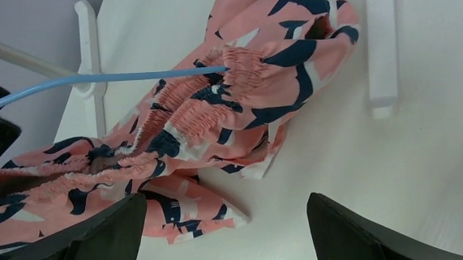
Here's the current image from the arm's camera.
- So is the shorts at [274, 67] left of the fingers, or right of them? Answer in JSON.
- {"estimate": "right"}
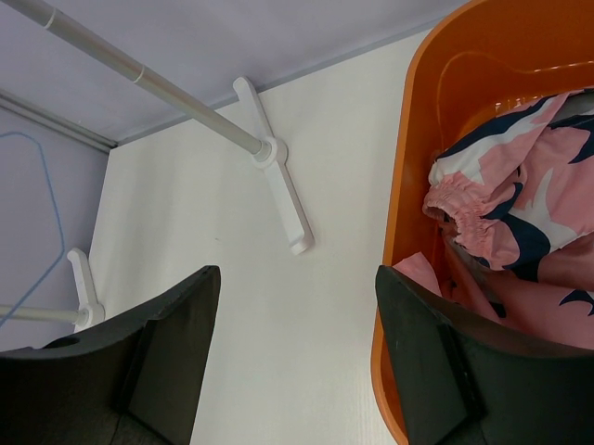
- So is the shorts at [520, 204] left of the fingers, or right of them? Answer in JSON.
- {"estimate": "right"}
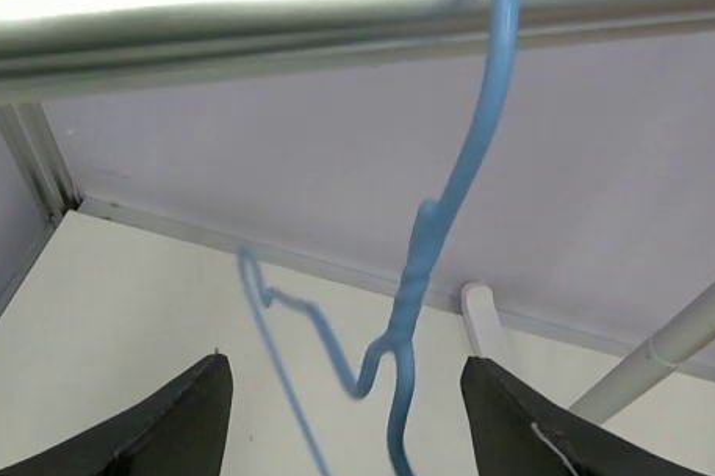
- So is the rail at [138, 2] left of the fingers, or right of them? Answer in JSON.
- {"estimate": "left"}
